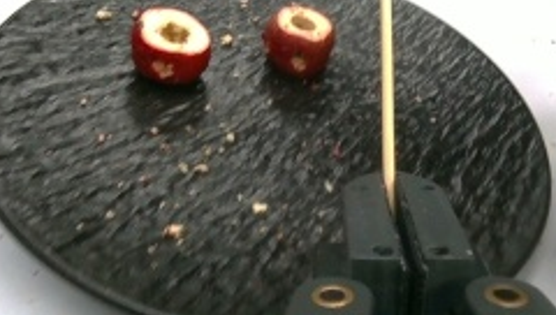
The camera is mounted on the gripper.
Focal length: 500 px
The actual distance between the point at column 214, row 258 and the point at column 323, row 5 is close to 0.158 m.
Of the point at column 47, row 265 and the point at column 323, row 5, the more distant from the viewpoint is the point at column 323, row 5.
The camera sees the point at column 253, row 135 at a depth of 0.192 m.
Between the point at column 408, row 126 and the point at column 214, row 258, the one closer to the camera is the point at column 214, row 258.
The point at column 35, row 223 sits 0.137 m from the camera.
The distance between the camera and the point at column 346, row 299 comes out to 0.070 m.
